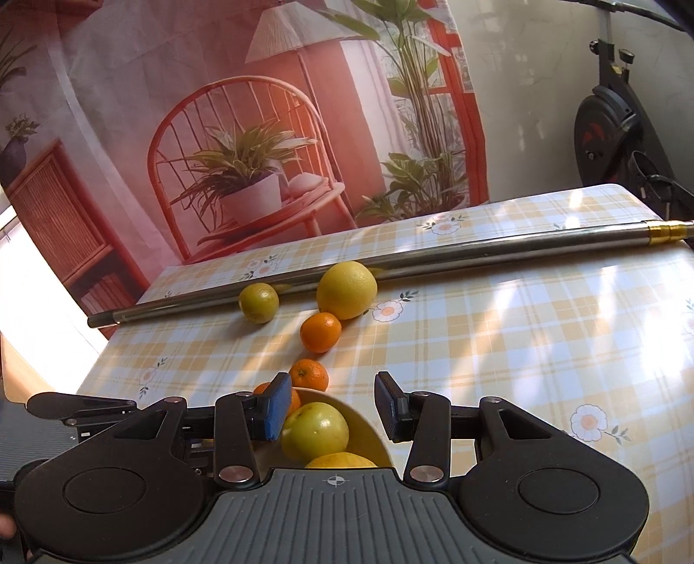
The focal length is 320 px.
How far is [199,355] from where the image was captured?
14.60 inches

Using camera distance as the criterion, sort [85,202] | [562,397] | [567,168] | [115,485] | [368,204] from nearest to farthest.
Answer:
[115,485] < [562,397] < [85,202] < [368,204] < [567,168]

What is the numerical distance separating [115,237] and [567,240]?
2.631ft

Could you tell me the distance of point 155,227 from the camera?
0.634 meters

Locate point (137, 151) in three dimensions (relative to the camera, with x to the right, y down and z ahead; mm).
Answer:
(-404, -315, 530)

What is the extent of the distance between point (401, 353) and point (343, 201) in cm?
59.0

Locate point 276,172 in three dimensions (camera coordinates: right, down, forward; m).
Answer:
(-0.123, -0.292, 0.675)

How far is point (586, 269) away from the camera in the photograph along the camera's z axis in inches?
10.10

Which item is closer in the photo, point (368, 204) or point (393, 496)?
point (393, 496)

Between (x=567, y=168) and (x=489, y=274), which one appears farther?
(x=567, y=168)

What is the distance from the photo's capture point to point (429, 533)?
0.132 feet

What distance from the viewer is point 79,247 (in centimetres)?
55.9

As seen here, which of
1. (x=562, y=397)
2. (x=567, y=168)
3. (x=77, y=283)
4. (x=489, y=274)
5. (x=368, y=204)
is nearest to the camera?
(x=562, y=397)

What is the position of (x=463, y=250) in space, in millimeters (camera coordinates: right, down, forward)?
(134, -54, 309)

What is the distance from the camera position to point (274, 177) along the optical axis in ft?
2.225

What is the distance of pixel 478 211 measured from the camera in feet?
1.338

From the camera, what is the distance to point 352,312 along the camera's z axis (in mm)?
309

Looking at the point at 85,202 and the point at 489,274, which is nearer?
the point at 489,274

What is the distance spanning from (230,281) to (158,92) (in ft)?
1.437

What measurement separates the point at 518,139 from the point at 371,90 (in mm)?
819

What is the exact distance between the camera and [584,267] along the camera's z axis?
259mm

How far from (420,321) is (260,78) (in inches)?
23.55

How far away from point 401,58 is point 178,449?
876 millimetres
